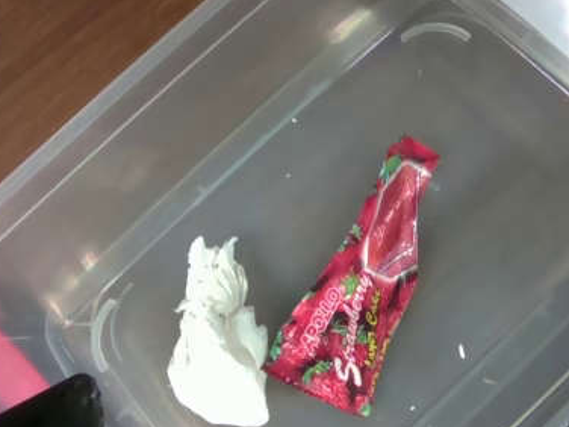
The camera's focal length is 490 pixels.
> please estimate depth for the small crumpled white tissue seen at column 217, row 345
roughly 232 mm
> At what distance from the camera does point column 9, row 309 appear?
roughly 252 mm
> How far away does the shiny red crinkled wrapper seen at column 363, row 305 sit from the point where this was shot?
roughly 243 mm
> What's the distance from my viewpoint to point column 173, row 179?
roughly 271 mm
> Distance of point column 174, row 315 from the lens?
roughly 278 mm
> Depth to point column 488, row 58, please.
roughly 271 mm
